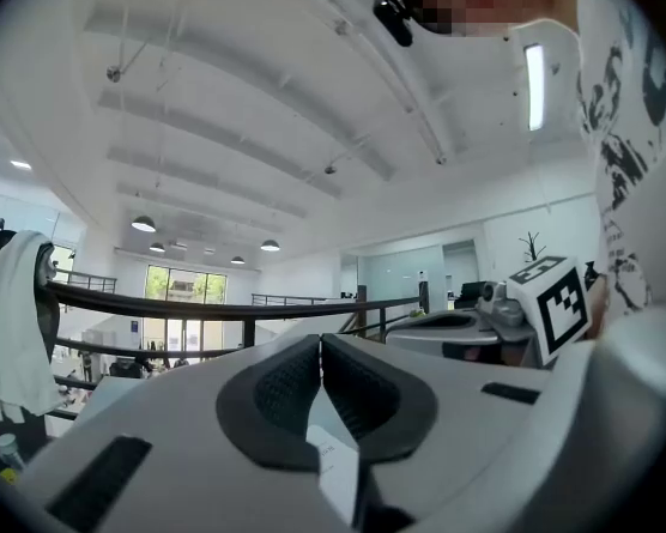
**Which sits further from the lens, the spot at (447, 214) or the spot at (243, 180)?**
The spot at (243, 180).

**Which sits further from the lens, the spot at (337, 121) or the spot at (383, 198)?**
The spot at (383, 198).

**Which sits further from the lens, the spot at (377, 170) or the spot at (447, 119)?**
The spot at (377, 170).

**I'm checking: the spot at (231, 174) further than 200 cm from the camera? Yes or no?**
Yes.

**What's the as-the-crow-flies distance from the spot at (377, 170) to the spot at (337, 121)? Use centimetres.**
137 cm.

**Say how far the spot at (383, 198) is from the spot at (447, 214). Use centimetres.**
148 cm.

